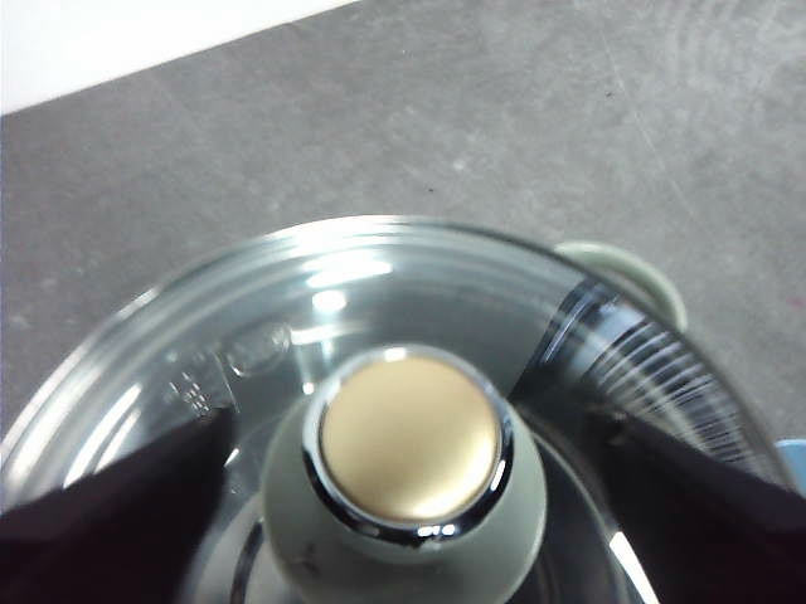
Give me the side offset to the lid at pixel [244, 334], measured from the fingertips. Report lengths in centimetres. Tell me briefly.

6.3 cm left to line up with the lid at pixel [244, 334].

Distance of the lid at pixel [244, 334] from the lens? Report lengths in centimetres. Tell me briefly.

Roughly 21.6 cm.

